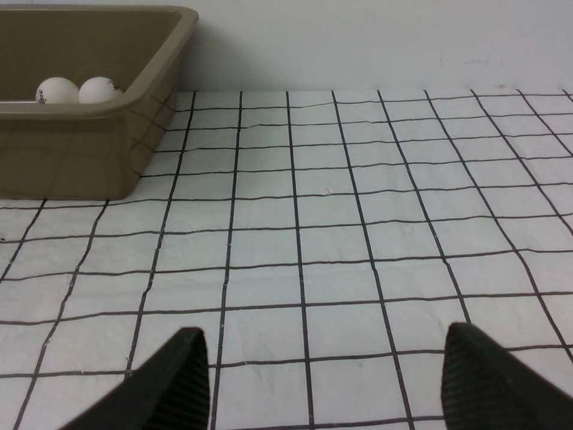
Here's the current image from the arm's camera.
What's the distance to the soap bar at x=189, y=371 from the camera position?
I can't tell, because I don't see any soap bar.
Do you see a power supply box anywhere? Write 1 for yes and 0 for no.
0
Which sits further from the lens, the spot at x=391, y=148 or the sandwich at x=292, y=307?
I can't spot any sandwich.
